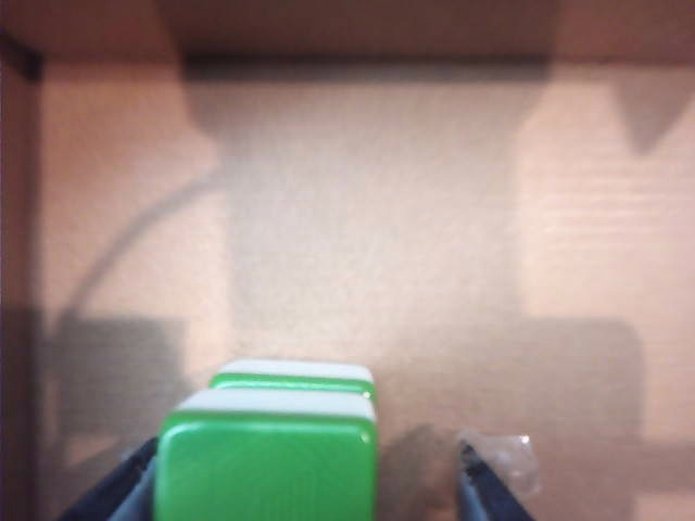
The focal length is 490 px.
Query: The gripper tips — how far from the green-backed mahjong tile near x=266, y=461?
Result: I'd put it at 28 mm.
